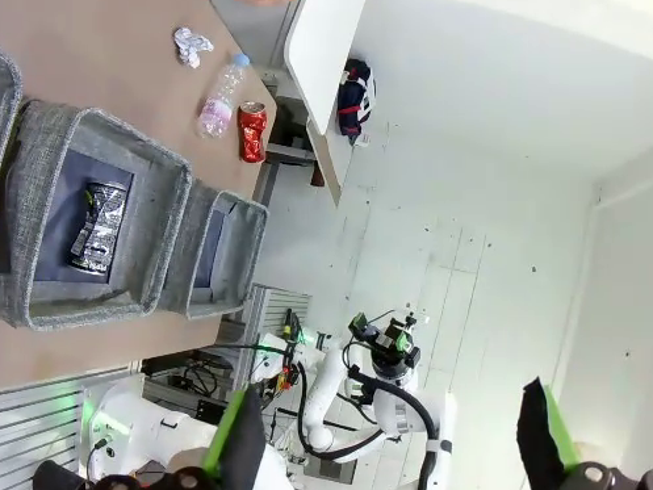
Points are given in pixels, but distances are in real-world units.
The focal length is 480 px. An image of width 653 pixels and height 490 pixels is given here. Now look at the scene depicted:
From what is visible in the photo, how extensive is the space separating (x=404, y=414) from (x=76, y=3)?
968 millimetres

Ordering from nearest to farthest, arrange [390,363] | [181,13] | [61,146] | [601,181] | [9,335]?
[61,146], [9,335], [181,13], [390,363], [601,181]

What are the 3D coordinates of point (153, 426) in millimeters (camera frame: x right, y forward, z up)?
(-346, 851, -350)

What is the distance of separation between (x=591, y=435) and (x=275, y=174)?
123.60 inches

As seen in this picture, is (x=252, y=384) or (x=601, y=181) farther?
(x=601, y=181)

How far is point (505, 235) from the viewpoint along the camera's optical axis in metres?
3.64

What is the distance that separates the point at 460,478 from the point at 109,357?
11.821ft

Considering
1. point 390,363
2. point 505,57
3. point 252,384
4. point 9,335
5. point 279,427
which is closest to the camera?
point 9,335

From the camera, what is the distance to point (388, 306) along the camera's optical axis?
373.5 centimetres

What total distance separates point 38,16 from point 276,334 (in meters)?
1.99

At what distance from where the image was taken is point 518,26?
1936 millimetres

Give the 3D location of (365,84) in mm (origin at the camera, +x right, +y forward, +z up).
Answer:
(212, 2601, 910)

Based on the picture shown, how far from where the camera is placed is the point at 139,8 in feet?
1.78

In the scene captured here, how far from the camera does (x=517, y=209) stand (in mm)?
3645

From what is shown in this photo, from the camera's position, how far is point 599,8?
1.70 meters

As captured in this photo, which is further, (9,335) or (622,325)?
(622,325)

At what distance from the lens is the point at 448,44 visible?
7.543 feet

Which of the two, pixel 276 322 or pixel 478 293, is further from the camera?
pixel 478 293

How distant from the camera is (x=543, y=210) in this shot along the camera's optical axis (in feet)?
11.83

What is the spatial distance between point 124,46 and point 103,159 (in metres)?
0.15

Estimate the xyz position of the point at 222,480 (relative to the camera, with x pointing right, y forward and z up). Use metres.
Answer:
(-0.026, 0.103, -0.056)

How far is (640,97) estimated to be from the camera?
206.9cm

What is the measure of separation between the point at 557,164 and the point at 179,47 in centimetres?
352.1
